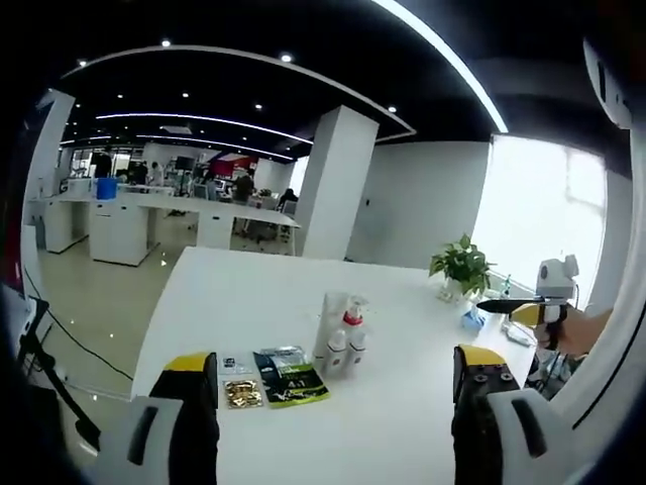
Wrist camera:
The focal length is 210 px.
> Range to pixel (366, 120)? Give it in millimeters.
2602 mm
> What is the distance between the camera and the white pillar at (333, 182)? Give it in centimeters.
274.1 cm
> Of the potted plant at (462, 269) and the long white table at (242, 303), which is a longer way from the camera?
the potted plant
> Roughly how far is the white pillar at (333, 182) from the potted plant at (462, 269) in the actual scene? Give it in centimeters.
216.3 cm
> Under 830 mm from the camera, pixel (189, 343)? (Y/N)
Y
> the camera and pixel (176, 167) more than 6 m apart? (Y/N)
N
